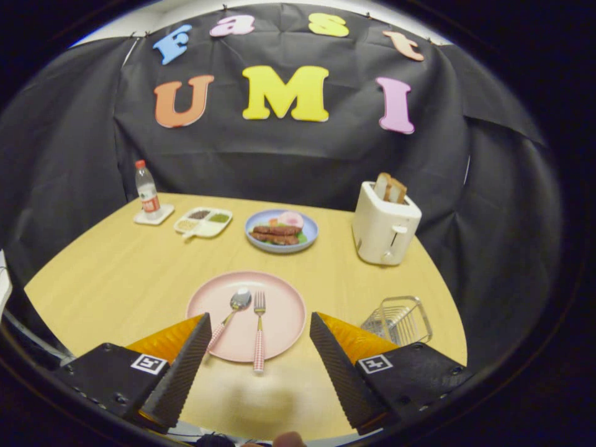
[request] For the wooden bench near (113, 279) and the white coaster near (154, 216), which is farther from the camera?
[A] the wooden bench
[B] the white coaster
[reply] B
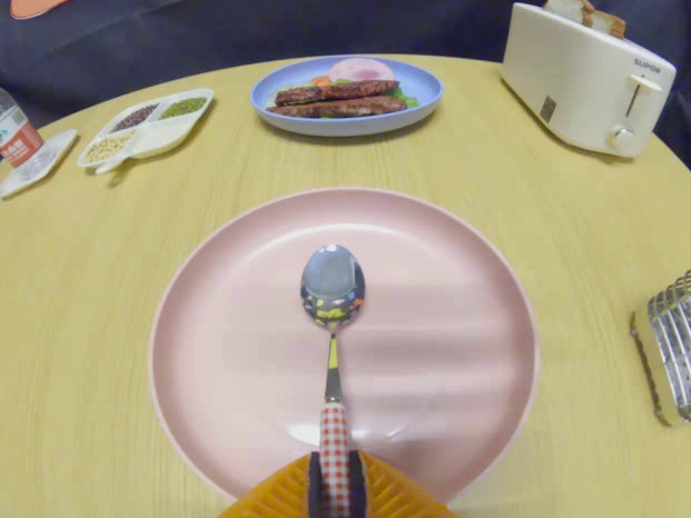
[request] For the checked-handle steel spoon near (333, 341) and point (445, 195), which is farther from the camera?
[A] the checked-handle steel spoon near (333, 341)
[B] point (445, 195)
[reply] B
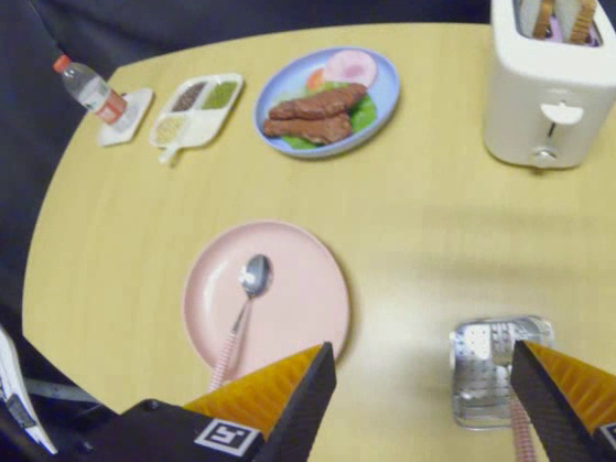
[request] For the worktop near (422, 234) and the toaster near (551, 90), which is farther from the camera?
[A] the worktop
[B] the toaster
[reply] A
